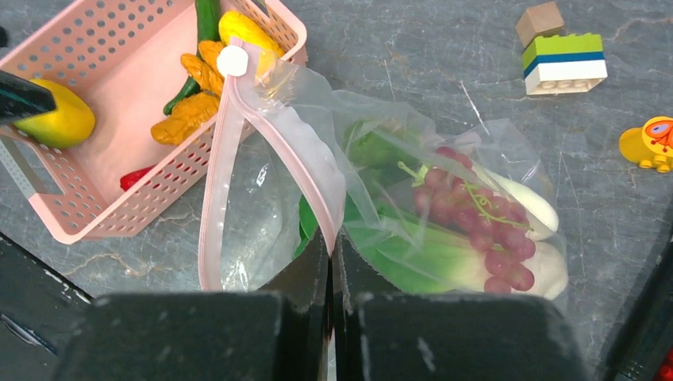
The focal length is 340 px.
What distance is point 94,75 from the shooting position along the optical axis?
413mm

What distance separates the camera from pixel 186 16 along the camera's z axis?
428 millimetres

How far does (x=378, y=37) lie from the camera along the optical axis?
40.2 cm

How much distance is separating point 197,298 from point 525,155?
0.392 metres

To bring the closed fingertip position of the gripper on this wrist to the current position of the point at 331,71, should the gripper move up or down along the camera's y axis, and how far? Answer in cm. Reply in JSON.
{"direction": "up", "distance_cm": 15.6}

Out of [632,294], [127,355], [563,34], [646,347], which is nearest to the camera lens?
[127,355]

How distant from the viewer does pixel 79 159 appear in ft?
1.304

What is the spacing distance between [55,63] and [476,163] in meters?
0.466

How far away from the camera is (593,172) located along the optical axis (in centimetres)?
35.1

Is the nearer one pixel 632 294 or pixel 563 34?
pixel 632 294

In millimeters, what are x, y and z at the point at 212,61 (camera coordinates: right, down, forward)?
(-133, -142, 371)

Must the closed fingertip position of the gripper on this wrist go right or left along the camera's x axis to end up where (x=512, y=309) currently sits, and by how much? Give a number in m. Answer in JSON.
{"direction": "right", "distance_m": 0.019}

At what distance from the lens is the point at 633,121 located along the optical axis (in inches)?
14.06

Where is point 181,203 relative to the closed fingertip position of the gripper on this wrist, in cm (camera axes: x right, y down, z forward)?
(-17.2, -0.3, 23.6)

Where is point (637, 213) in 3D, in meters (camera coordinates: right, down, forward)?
(0.303, 0.021, 0.340)

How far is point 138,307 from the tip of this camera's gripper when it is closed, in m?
0.118

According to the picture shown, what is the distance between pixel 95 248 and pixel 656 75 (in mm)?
642

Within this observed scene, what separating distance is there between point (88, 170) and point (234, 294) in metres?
0.457

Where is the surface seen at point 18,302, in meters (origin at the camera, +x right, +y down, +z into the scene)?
(-0.350, 0.123, 0.377)

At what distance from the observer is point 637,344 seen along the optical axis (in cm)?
29.6

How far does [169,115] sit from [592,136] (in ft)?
1.529

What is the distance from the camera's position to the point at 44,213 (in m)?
0.306

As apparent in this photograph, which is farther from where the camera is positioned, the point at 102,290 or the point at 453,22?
the point at 453,22

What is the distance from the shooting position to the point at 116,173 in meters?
0.394

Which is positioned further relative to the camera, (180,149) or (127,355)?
(180,149)

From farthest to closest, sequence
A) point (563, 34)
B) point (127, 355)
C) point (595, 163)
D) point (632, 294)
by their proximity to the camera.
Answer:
point (563, 34) > point (595, 163) > point (632, 294) > point (127, 355)

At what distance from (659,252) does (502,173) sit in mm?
164
